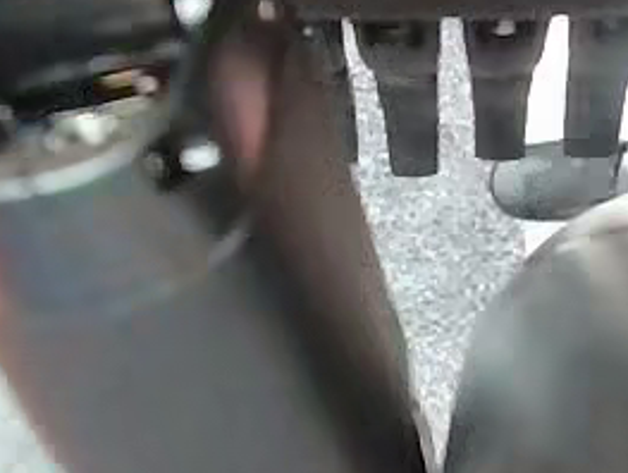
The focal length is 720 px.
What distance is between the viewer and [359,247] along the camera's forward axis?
0.231 ft

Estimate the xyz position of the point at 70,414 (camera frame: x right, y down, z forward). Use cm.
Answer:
(-1.9, 1.4, 6.2)

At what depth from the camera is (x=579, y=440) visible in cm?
8.1

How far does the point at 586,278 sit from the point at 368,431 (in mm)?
45

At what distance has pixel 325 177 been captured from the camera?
64 millimetres

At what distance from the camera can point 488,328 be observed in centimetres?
10.4

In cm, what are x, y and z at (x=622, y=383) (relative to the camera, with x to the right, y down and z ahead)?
(3.8, 1.8, 8.3)

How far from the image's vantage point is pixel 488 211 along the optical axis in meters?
0.589

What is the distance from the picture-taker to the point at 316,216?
6.2 cm

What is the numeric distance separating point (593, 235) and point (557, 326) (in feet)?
0.064

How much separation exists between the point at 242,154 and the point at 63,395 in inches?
0.95

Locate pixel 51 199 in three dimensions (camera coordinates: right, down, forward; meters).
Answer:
(-0.016, -0.002, 0.048)

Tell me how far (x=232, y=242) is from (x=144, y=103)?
0.45 inches

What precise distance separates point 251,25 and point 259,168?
0.011 meters

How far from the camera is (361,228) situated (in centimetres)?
7.2

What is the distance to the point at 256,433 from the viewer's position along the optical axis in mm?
64

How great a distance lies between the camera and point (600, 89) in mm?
116

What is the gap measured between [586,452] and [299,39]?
5.6 centimetres
